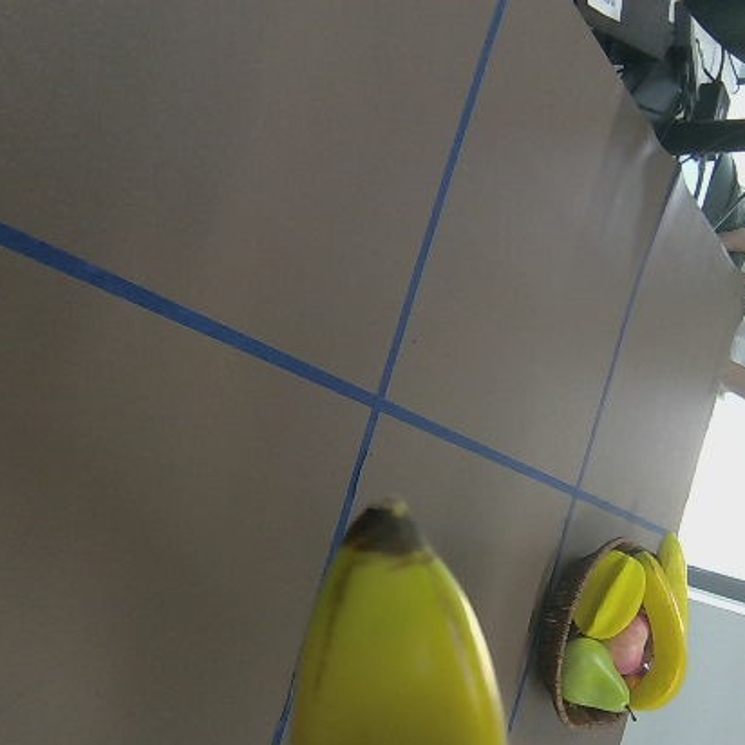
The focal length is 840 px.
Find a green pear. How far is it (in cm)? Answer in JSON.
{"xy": [594, 686], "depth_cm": 95.7}
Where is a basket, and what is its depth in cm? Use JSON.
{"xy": [557, 628], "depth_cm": 93.2}
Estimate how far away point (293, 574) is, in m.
0.605
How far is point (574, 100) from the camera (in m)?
0.769
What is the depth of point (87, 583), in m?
0.472
